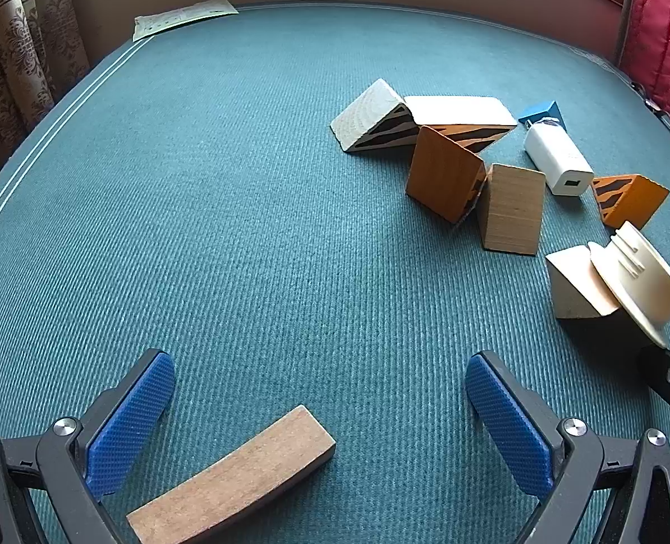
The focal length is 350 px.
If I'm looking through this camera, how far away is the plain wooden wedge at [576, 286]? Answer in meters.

Roughly 0.11 meters from the viewpoint.

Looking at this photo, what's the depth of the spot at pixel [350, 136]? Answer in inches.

7 inches from the camera.

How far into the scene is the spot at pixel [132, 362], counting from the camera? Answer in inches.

It's about 4 inches away.

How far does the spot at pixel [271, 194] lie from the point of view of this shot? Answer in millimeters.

Roughly 158 millimeters.

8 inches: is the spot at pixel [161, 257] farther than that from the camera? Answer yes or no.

No.

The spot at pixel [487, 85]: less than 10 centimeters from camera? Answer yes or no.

No.

